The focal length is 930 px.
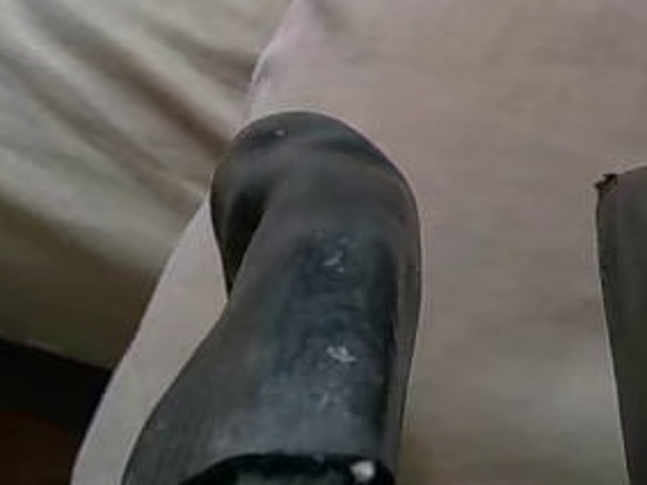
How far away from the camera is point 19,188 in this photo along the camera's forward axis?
0.788 feet

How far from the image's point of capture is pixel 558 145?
134 mm

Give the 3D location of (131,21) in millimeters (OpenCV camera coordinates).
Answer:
(-47, -55, 231)

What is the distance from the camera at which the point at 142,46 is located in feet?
0.76

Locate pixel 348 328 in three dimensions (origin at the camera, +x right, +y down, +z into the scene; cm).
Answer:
(0.2, 0.6, 6.3)

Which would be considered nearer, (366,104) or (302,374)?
(302,374)

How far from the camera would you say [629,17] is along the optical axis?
0.448ft

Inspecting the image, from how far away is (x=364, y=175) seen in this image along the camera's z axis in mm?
87

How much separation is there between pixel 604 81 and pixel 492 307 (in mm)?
40

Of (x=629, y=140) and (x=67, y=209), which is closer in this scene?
(x=629, y=140)

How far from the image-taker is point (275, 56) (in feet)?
0.57

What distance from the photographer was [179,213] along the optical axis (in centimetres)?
23.5

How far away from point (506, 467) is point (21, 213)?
16.0cm

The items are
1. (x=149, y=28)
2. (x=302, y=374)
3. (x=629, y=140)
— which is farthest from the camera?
(x=149, y=28)

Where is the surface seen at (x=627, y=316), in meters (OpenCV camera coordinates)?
(0.029, 0.007, 0.086)

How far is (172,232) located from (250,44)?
0.05 meters

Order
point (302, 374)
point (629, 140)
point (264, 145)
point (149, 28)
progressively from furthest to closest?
1. point (149, 28)
2. point (629, 140)
3. point (264, 145)
4. point (302, 374)

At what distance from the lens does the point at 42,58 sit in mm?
234

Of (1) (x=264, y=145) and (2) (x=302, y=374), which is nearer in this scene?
(2) (x=302, y=374)

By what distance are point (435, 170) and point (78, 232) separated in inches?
5.05

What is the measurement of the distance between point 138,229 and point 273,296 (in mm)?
177

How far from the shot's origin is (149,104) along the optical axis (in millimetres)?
232

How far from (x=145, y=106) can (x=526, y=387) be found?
0.461 feet
